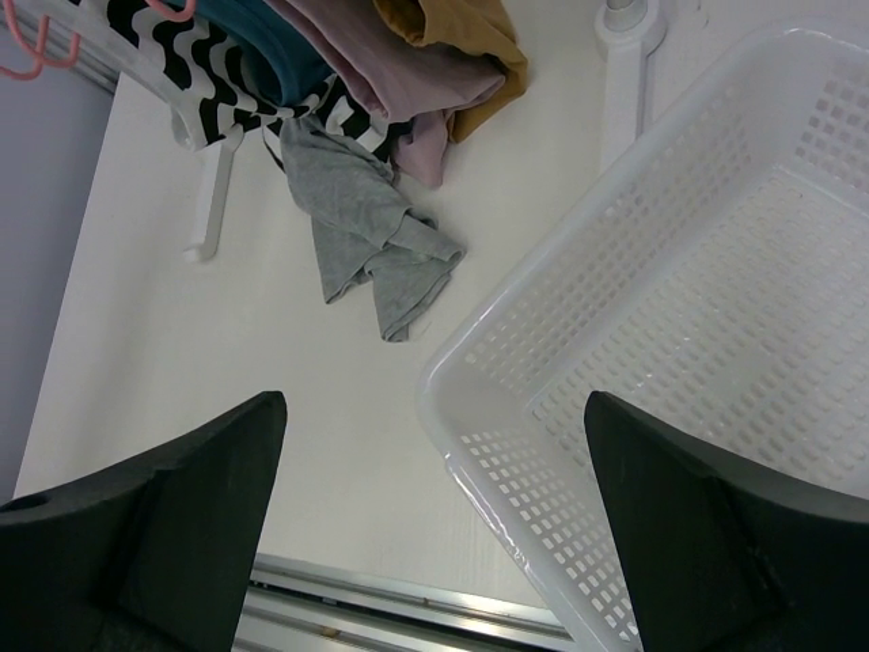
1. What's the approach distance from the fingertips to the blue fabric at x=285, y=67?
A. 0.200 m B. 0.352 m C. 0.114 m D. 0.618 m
B. 0.352 m
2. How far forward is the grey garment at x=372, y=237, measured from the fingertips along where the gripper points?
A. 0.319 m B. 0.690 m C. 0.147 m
A. 0.319 m
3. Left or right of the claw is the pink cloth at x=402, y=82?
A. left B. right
A. left
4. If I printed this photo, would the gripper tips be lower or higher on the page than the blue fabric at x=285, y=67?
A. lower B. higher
A. lower
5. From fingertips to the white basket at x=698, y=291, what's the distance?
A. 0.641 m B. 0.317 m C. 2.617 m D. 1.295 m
B. 0.317 m
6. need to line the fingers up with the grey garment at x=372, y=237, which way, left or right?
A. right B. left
B. left
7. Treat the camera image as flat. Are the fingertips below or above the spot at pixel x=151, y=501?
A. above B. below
A. above
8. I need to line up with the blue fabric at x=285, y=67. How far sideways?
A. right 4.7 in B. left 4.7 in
B. left 4.7 in
